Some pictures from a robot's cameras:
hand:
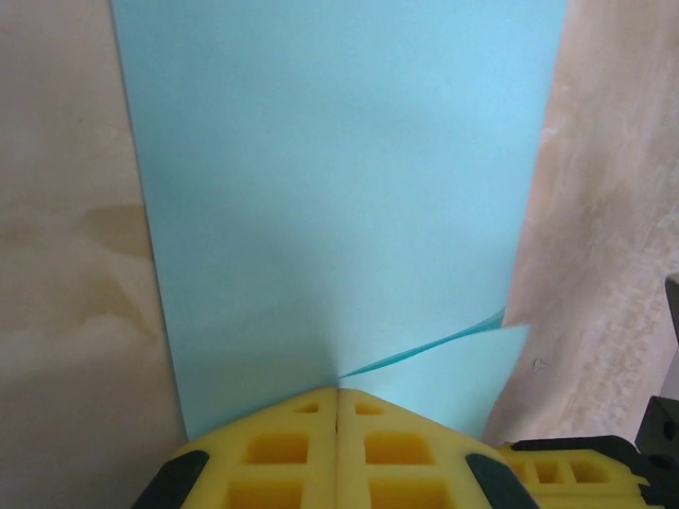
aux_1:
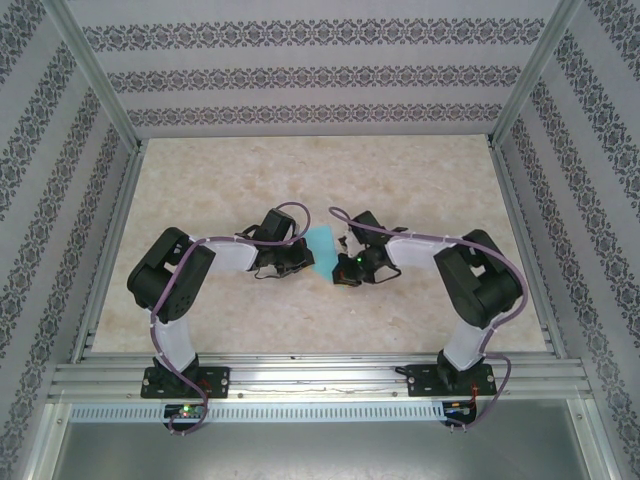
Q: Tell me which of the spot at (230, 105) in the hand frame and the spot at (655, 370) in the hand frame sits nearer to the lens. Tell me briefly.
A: The spot at (230, 105) in the hand frame is nearer the lens.
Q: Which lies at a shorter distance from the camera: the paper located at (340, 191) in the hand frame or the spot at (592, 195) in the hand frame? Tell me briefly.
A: Should be the paper located at (340, 191) in the hand frame.
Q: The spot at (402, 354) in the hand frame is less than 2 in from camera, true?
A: No
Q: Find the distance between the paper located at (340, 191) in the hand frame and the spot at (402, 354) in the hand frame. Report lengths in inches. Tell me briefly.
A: 2.0 in or so.
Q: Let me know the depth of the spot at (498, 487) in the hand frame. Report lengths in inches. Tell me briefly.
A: Roughly 2.2 in from the viewpoint.
